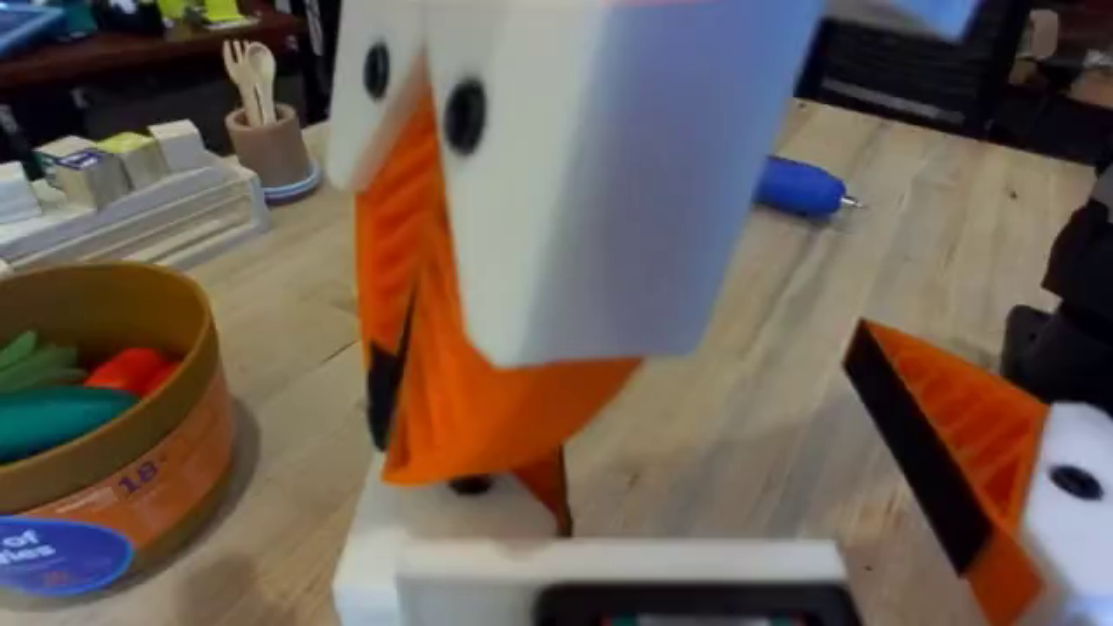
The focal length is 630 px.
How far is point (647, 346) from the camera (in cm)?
9.9
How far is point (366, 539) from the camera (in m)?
0.111
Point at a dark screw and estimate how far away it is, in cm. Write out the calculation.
Location: (465, 112)
Opposite edges: (459, 153), (470, 79)
Span in pixels = √((470 - 459)² + (153 - 79)²) = 75 px
Real span ≈ 1.1 cm
Depth = focal length · real span / span in pixels = 630 · 1.1 / 75 = 9.2 cm
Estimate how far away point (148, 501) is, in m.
0.268
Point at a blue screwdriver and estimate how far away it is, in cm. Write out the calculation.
Location: (802, 190)
Opposite edges: (804, 216), (816, 168)
Span in pixels = √((816 - 804)² + (216 - 168)²) = 49 px
Real span ≈ 4.5 cm
Depth = focal length · real span / span in pixels = 630 · 4.5 / 49 = 57.9 cm
